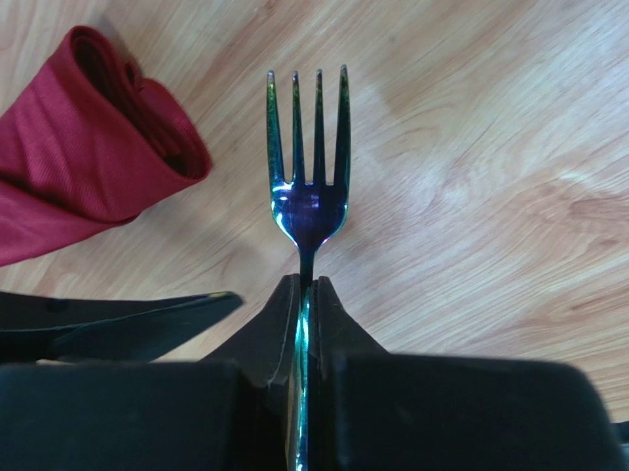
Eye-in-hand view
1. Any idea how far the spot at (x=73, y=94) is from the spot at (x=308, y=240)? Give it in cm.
15.4 centimeters
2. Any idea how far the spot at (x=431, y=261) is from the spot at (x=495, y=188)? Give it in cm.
4.7 centimeters
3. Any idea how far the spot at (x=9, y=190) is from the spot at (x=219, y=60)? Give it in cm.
16.7 centimeters
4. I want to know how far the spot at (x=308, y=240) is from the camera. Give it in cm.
13.3 centimeters
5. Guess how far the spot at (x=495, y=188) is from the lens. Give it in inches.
6.8 inches
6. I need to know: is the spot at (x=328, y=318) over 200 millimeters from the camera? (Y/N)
N
